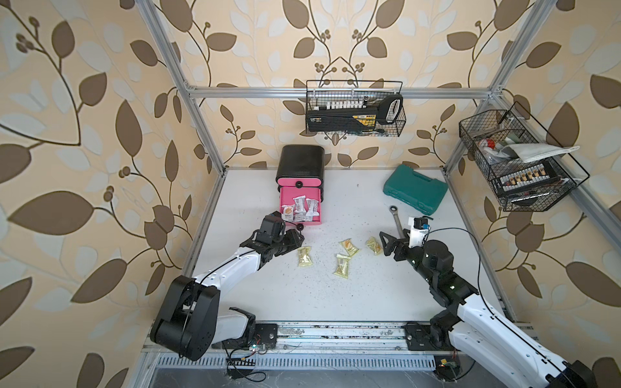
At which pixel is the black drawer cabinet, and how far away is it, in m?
(304, 165), 1.013 m
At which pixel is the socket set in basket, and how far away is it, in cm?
(544, 173), 65.9 cm
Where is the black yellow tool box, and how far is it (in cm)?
(353, 119), 84.1 cm
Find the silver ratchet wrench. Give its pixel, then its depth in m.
(393, 209), 1.066 m
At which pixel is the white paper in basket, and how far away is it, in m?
(531, 152), 0.638 m
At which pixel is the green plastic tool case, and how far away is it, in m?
(425, 192), 1.092 m
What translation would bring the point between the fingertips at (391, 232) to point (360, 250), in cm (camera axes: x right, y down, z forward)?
-8.5, 9.3, 12.8
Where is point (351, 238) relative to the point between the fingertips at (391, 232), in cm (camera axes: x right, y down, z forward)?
-11.5, 5.4, 16.8
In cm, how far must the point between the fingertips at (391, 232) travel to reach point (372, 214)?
24.6
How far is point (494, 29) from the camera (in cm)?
78.5
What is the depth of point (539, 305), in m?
0.755
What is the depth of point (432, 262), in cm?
60.3
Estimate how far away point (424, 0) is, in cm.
72.4
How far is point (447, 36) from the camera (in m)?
0.800
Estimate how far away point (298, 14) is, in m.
0.754
